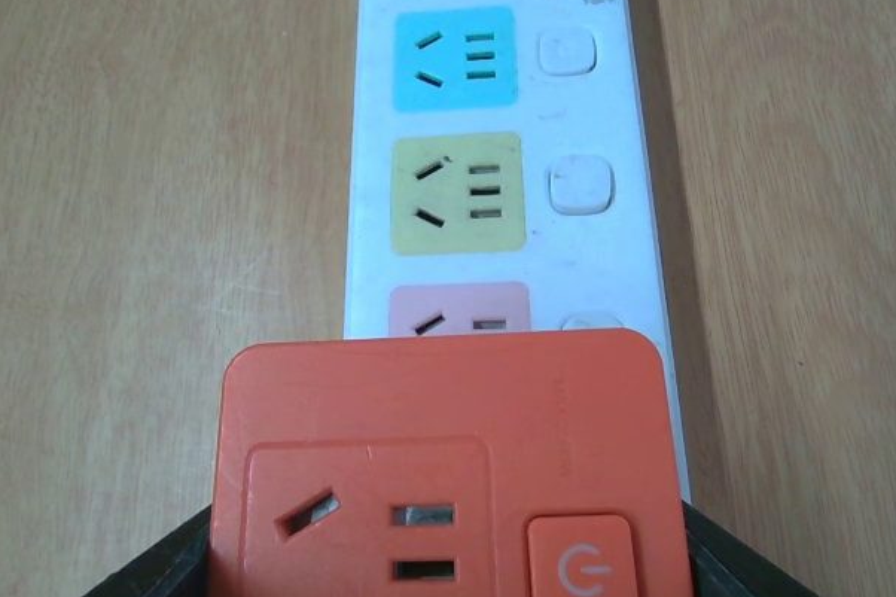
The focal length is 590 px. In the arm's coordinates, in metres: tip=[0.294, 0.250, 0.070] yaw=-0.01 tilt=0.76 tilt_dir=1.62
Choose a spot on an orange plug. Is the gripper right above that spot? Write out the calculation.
Orange plug: at (451, 508)
Where the gripper would land: (449, 526)
Error right in the image ≈ 0.002 m
Error up in the image ≈ 0.003 m
Image right, in the arm's axes = (cos(yaw), sin(yaw)) = (cos(-0.01), sin(-0.01)) = (1.000, -0.010)
Image up, in the arm's axes = (-sin(yaw), cos(yaw)) = (0.010, 1.000)
Move = error right * image right + error up * image up = 0.002 * (1.000, -0.010) + 0.003 * (0.010, 1.000) = (0.002, 0.003) m
Target = tip + move = (0.294, 0.250) + (0.002, 0.003) = (0.296, 0.253) m
Distance to move = sqrt(0.002^2 + 0.003^2) = 0.004 m
Lined up (within 0.02 m)? 0.004 < 0.02, so yes
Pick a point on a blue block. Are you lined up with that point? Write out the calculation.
Blue block: at (454, 58)
Where the gripper would land: (449, 526)
Error right in the image ≈ -0.001 m
Error up in the image ≈ 0.121 m
Image right, in the arm's axes = (cos(yaw), sin(yaw)) = (cos(-0.01), sin(-0.01)) = (1.000, -0.010)
Image up, in the arm's axes = (-sin(yaw), cos(yaw)) = (0.010, 1.000)
Move = error right * image right + error up * image up = -0.001 * (1.000, -0.010) + 0.121 * (0.010, 1.000) = (0.000, 0.121) m
Target = tip + move = (0.294, 0.250) + (0.000, 0.121) = (0.294, 0.371) m
Distance to move = sqrt(0.000^2 + 0.121^2) = 0.121 m
Lined up (within 0.02 m)? 0.121 >= 0.02, so no
